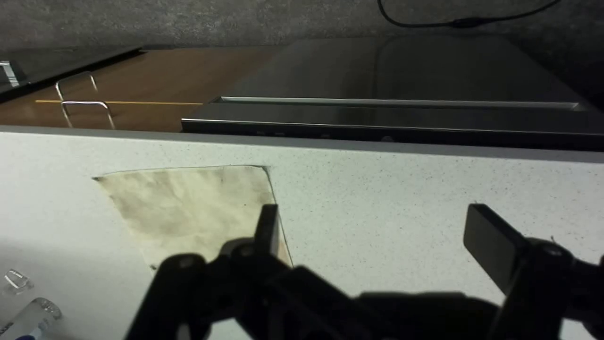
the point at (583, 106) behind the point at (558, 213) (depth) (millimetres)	78
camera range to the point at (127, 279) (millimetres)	704
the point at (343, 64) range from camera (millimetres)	796
